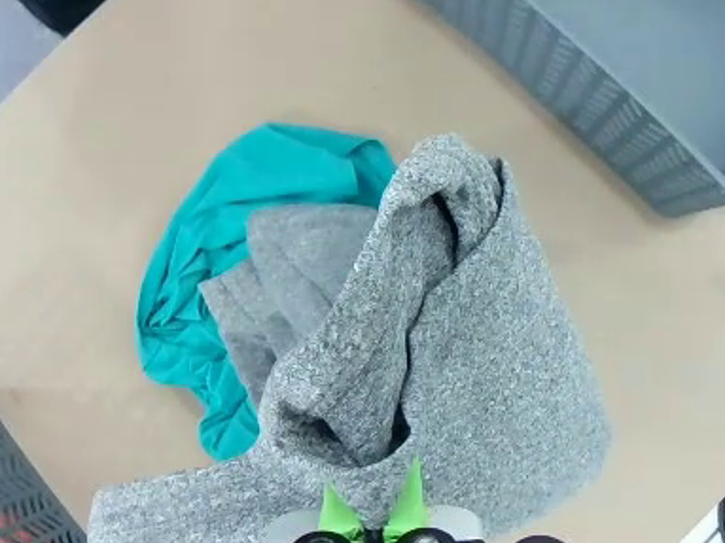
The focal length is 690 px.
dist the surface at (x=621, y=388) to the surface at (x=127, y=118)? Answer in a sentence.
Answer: distance from the surface at (x=621, y=388) to the surface at (x=127, y=118) is roughly 394 mm
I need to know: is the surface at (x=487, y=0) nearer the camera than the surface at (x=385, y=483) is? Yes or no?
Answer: no
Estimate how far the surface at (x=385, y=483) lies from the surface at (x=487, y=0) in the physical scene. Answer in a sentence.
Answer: In the real scene, the surface at (x=487, y=0) and the surface at (x=385, y=483) are separated by 326 mm, point to point.
